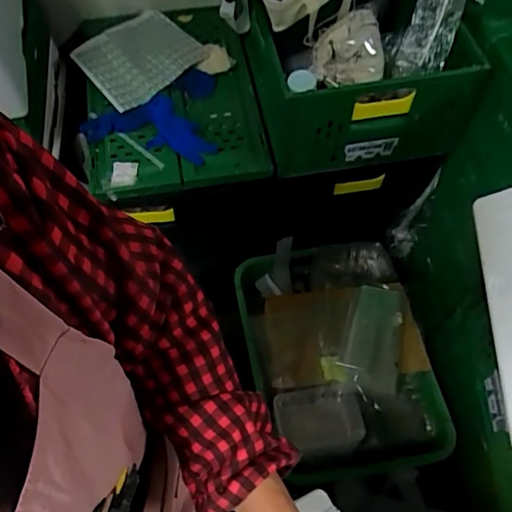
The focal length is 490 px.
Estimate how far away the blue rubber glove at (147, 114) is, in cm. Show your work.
Edge pixels: (87, 141), (215, 79)
True size ≈ 29.1 cm
Size in the image = √((215 - 87)² + (141 - 79)²) = 142 px
Distance = focal length · true size / size in the image = 490 · 29.1 / 142 = 100.4 cm
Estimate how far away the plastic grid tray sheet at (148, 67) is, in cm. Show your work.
Edge pixels: (97, 88), (180, 27)
True size ≈ 22.1 cm
Size in the image = √((180 - 97)² + (88 - 27)²) = 103 px
Distance = focal length · true size / size in the image = 490 · 22.1 / 103 = 105.1 cm
